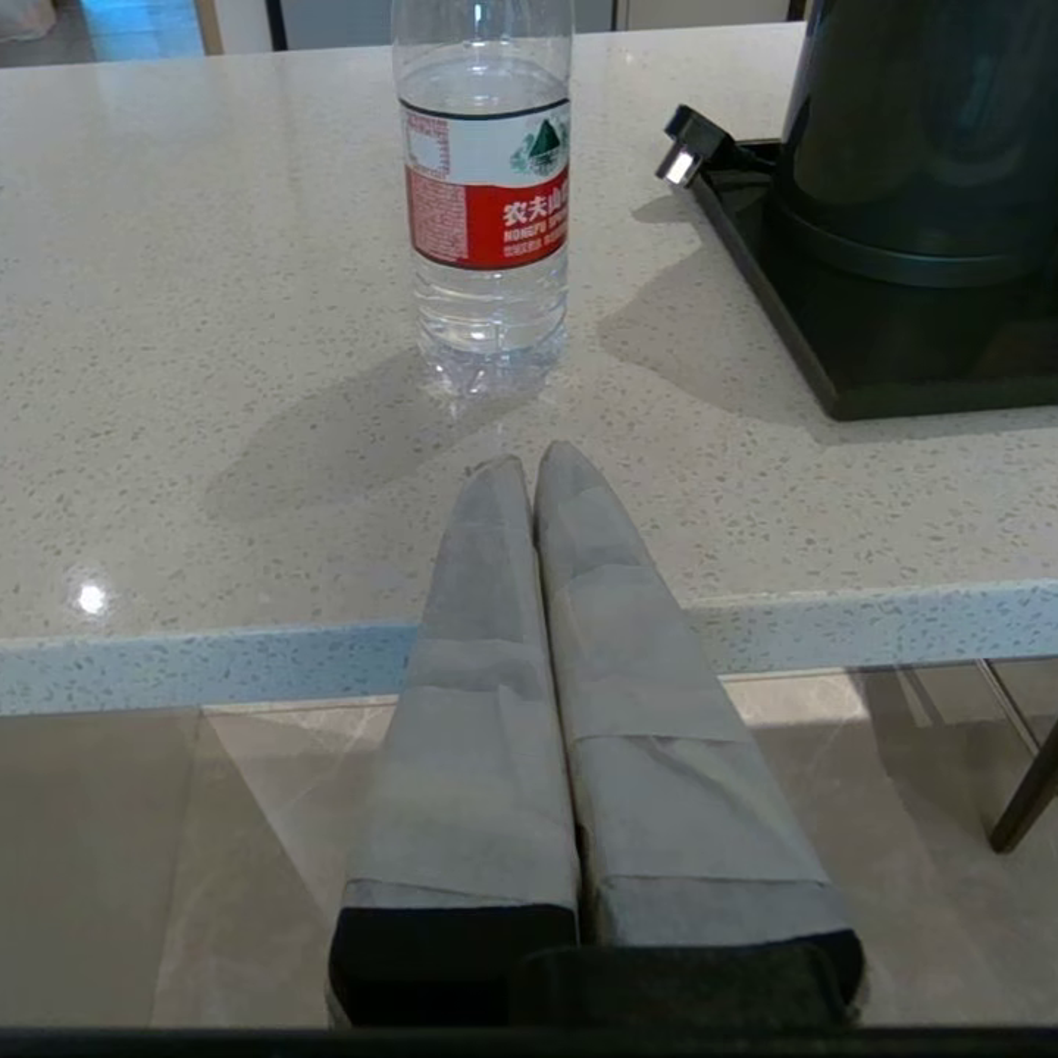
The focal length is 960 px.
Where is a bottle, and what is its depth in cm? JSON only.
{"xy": [482, 49], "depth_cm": 31.7}
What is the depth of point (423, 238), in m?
0.370
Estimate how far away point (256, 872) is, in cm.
129.2
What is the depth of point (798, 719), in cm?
135.9
